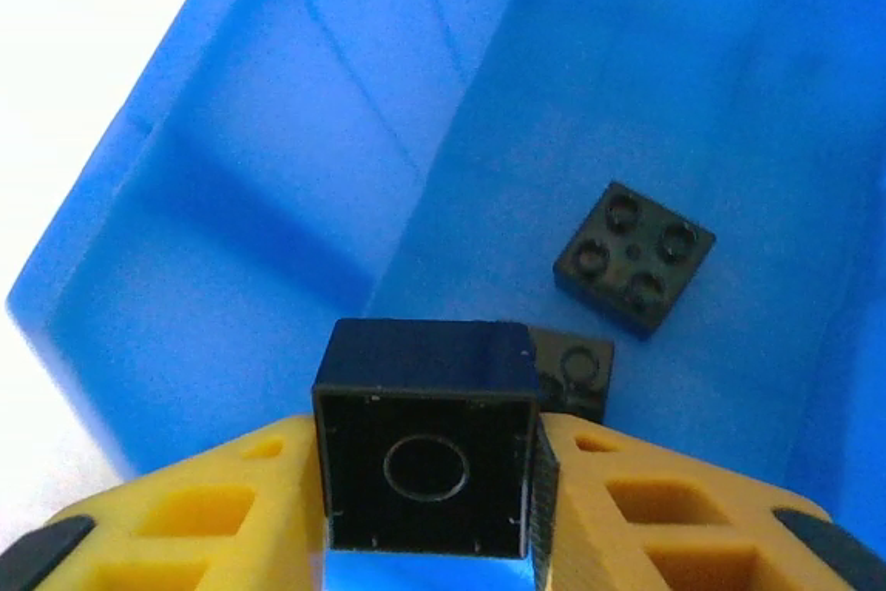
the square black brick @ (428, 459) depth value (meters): 0.085
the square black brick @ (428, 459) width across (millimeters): 30
